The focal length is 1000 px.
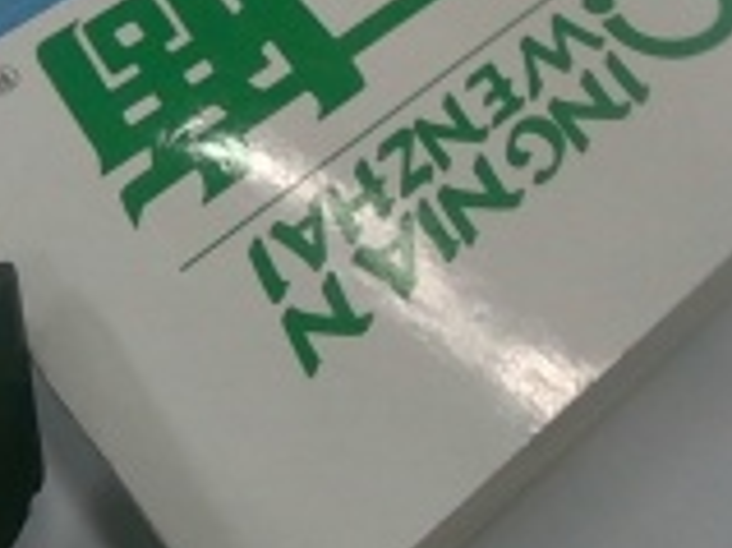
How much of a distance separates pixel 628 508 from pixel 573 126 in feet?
0.125

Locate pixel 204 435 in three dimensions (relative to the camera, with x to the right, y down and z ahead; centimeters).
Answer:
(-1.3, 1.4, 8.6)

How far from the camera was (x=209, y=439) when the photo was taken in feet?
0.282

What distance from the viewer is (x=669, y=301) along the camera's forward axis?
0.285 feet

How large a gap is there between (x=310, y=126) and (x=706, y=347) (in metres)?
0.047

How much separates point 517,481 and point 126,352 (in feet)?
0.119

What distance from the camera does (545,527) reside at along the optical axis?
95 millimetres

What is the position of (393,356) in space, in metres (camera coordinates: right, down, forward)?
(0.003, 0.007, 0.087)

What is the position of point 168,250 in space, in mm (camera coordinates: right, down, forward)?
(-18, -2, 93)

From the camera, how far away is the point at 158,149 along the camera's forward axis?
0.097 metres

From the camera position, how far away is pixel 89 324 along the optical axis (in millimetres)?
91

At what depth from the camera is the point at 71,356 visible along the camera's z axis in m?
0.090

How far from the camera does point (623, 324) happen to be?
0.284ft

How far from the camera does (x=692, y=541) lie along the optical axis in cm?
9.8

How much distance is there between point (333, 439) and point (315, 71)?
0.037 metres

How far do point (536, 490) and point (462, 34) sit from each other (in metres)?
0.045

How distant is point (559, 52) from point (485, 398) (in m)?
0.036

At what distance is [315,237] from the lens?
0.092 m
